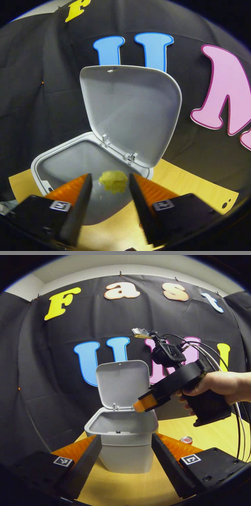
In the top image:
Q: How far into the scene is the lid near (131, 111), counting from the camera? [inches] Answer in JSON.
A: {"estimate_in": 6.6}
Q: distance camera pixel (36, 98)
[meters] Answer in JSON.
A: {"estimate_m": 0.470}
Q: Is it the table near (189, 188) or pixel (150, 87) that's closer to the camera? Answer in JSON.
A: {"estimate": "pixel (150, 87)"}
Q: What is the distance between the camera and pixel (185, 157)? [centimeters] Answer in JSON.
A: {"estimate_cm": 48.3}
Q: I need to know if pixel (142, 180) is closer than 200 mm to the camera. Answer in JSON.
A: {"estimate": true}
